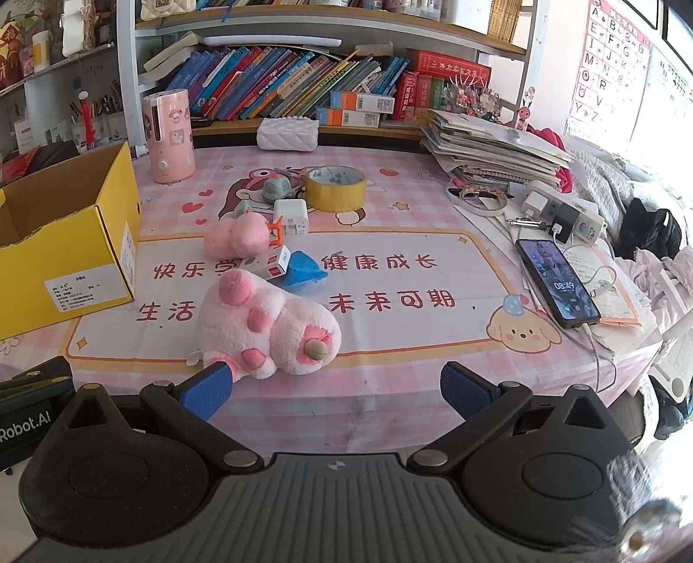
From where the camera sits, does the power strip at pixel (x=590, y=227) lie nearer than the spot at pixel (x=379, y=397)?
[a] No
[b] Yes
a

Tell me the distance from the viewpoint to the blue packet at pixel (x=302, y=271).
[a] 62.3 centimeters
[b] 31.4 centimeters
b

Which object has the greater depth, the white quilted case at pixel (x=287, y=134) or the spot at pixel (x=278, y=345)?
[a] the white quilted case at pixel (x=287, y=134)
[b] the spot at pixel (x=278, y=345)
a

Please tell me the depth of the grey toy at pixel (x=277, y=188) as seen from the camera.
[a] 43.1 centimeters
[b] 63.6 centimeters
a

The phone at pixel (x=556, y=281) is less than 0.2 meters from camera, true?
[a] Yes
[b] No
b

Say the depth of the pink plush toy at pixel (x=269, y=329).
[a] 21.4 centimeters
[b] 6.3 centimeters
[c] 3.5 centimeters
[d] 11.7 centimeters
a

